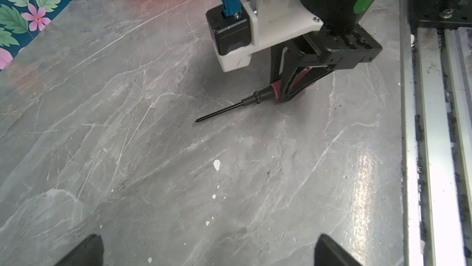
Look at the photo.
1. Does the end effector need a leftward or rightward shift to align with the screwdriver at pixel (257, 96)?
1. left
2. right
2. right
2. In the approach direction, what's the distance between the fingertips and the screwdriver at pixel (257, 96)?
1. 11.4 centimeters
2. 20.7 centimeters
3. 37.4 centimeters
4. 67.7 centimeters
2. 20.7 centimeters
